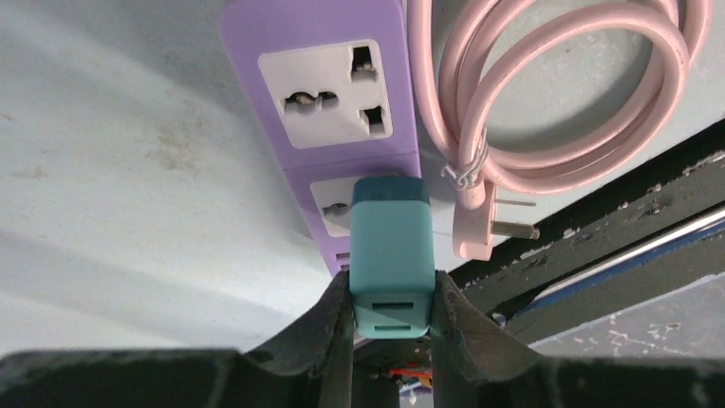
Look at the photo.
Question: quick check: the purple power strip or the teal plug closer to cam?
Answer: the purple power strip

Question: What's the range from the camera to the bench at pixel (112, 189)? In m, please. No need to be exact.
Answer: approximately 0.19 metres

Question: What's the real length of the teal plug, longest dimension? In m, please. No need to be exact.
Answer: approximately 0.06 metres

Question: For a 0.05 metres opening, is the teal plug narrow enough?
Answer: yes

Question: How far off is the teal plug at pixel (391, 250) from the purple power strip at pixel (252, 38)? In m, please. No need to be exact.
Answer: approximately 0.07 metres

